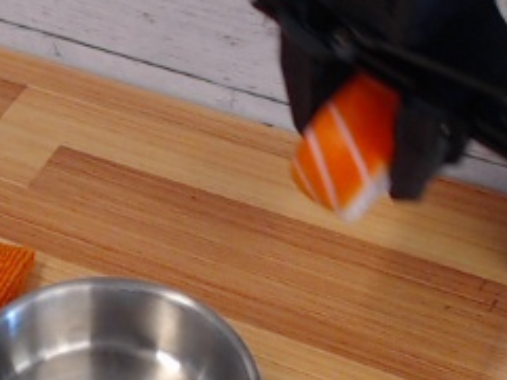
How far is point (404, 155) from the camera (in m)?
0.393
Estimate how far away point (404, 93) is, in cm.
38.8
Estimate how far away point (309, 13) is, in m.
0.394
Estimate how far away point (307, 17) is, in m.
0.393
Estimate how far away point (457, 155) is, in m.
0.413
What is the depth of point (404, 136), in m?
0.385
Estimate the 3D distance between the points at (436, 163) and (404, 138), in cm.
1.2
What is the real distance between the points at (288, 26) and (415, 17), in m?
0.049
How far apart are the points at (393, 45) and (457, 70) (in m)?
0.020
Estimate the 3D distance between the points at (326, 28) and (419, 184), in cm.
5.6
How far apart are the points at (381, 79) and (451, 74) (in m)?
0.035
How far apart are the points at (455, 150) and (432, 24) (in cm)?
5.9
